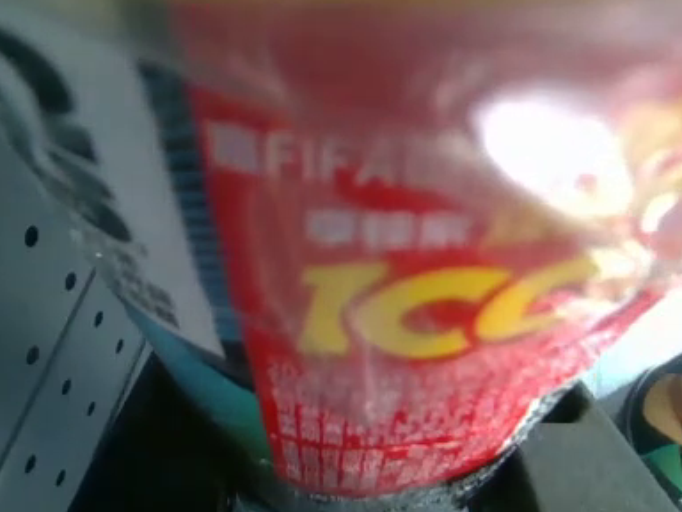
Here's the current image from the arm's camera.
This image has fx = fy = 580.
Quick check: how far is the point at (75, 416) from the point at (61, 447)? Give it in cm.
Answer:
1.0 centimeters
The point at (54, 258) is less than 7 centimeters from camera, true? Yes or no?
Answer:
No
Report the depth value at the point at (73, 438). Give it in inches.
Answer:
7.3 inches
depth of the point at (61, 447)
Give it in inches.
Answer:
7.0 inches
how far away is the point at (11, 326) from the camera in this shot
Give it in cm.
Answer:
14.4 centimeters
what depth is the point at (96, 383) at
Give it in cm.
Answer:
19.4 centimeters
